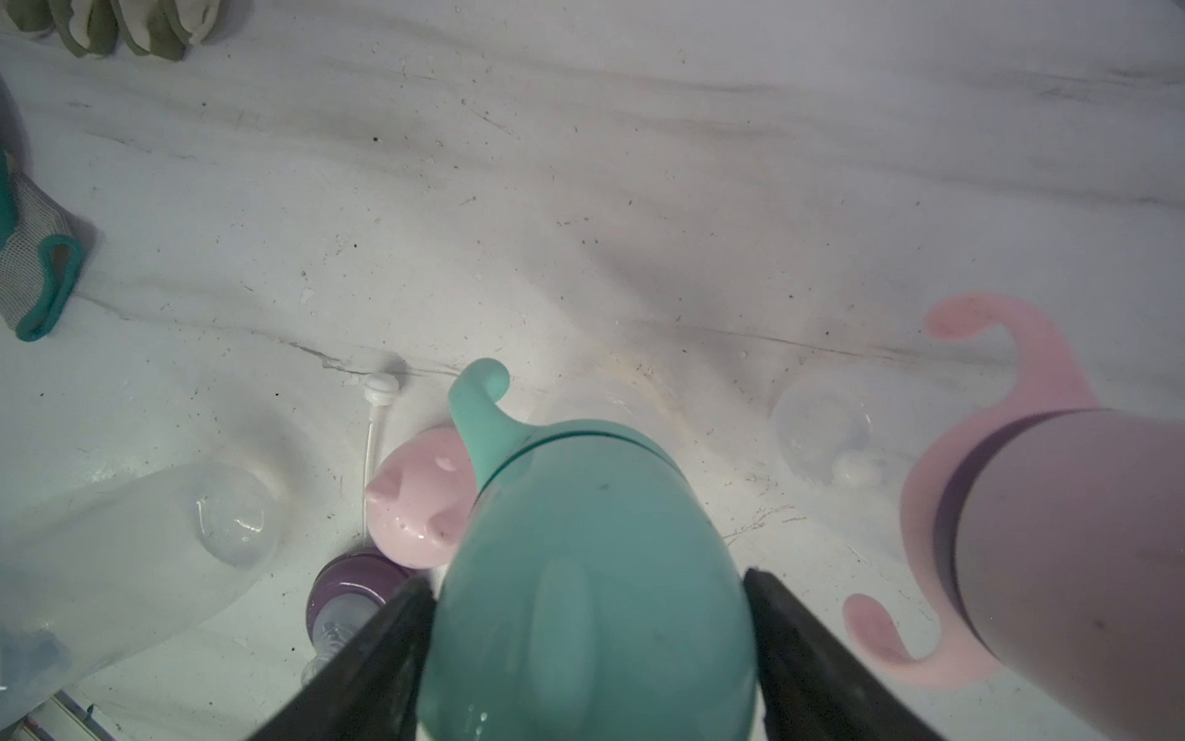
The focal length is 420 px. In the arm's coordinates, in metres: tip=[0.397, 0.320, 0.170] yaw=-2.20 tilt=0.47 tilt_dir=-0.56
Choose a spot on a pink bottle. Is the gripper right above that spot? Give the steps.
Pink bottle: pixel (1043, 498)
Where the gripper would land: (587, 598)
Error right in the picture ~ 0.102 m
Error up in the picture ~ 0.022 m
Picture right, in the arm's axes = (cos(yaw), sin(yaw)) = (cos(-2.20), sin(-2.20)) = (-0.589, -0.808)
Picture up, in the arm's axes = (-sin(yaw), cos(yaw)) = (0.808, -0.589)
Move = error right * picture right + error up * picture up = 0.102 * (-0.589, -0.808) + 0.022 * (0.808, -0.589) = (-0.042, -0.095) m
Goal = tip + move = (0.397, 0.320) + (-0.042, -0.095) = (0.355, 0.225) m
Distance to move = sqrt((-0.042)**2 + (-0.095)**2) = 0.104 m
Lined up (within 0.02 m)? 0.104 >= 0.02, so no
